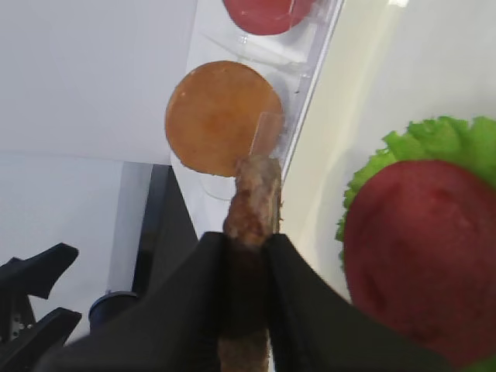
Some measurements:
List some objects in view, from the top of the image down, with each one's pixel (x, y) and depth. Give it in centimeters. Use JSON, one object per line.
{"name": "clear plastic container", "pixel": [291, 60], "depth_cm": 32.2}
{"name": "orange round disc", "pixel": [212, 117], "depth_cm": 29.7}
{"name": "green lettuce leaf", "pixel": [472, 147], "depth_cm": 13.9}
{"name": "red tomato", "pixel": [420, 236], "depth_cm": 14.8}
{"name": "black plastic part", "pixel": [36, 276], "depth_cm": 36.7}
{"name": "black plastic part", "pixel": [110, 306], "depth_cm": 41.9}
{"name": "black plastic part", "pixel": [22, 353], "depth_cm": 28.9}

